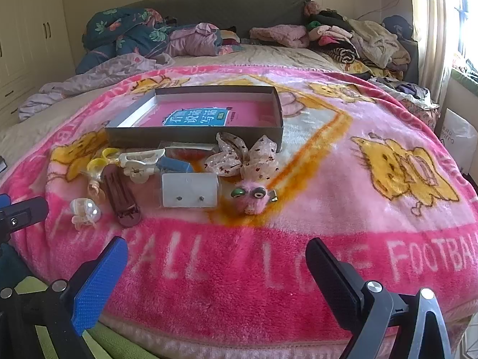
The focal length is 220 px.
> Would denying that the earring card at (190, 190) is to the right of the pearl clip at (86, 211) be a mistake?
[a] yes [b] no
a
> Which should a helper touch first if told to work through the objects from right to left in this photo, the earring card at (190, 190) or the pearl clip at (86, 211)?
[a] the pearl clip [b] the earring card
b
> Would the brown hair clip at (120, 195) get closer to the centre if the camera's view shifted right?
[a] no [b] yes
a
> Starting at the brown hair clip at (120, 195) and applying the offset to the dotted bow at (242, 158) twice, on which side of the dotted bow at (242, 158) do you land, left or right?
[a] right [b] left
a
